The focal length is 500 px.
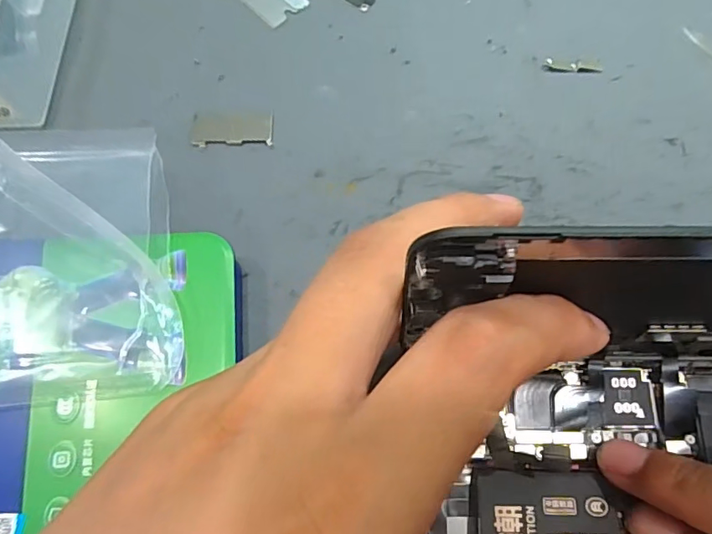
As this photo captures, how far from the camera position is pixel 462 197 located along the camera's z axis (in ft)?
0.40

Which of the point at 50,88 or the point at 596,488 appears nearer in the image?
the point at 596,488

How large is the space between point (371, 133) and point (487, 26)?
69 mm

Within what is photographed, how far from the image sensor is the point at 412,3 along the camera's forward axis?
0.21 metres

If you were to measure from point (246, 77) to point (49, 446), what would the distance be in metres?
0.14

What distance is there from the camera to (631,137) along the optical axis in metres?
0.19

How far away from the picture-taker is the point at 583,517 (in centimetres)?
12.8

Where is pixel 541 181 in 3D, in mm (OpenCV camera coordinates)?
(67, -30, 180)

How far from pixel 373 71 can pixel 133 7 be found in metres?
0.10

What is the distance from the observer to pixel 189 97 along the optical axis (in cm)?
20.1

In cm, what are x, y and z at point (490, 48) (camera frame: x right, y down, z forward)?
(5.4, -8.5, 20.5)

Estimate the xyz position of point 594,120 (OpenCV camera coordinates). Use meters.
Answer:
(0.090, -0.054, 0.189)

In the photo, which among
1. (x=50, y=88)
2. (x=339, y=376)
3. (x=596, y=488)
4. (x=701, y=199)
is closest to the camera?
(x=339, y=376)

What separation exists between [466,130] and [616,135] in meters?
0.06

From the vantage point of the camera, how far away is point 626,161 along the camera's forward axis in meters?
0.18

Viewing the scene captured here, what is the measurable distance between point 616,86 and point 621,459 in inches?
5.61

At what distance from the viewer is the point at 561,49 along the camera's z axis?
7.98 inches

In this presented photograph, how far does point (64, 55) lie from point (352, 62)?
0.352 ft

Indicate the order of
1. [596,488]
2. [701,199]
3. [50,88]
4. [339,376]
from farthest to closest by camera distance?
[50,88] → [701,199] → [596,488] → [339,376]

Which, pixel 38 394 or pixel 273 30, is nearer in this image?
pixel 38 394

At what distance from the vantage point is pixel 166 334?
14.2 centimetres

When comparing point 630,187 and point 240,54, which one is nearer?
point 630,187

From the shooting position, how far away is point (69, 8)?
0.21m
